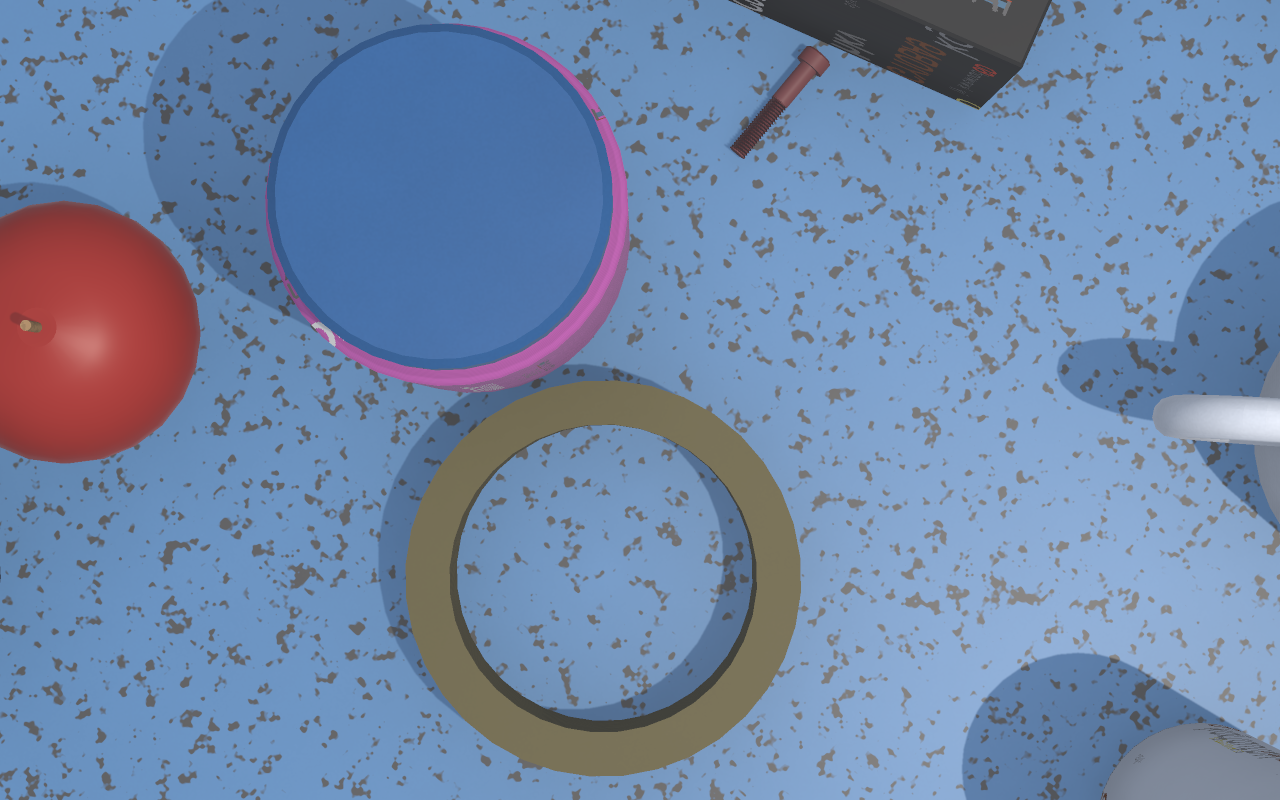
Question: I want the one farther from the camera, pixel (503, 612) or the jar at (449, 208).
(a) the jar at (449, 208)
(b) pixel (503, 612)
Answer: (b) pixel (503, 612)

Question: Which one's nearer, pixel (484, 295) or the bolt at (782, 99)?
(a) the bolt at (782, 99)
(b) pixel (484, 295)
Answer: (b) pixel (484, 295)

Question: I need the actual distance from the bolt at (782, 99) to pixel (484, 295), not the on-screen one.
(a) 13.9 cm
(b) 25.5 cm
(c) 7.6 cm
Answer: (a) 13.9 cm

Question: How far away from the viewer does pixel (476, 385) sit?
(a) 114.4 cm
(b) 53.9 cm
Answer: (b) 53.9 cm

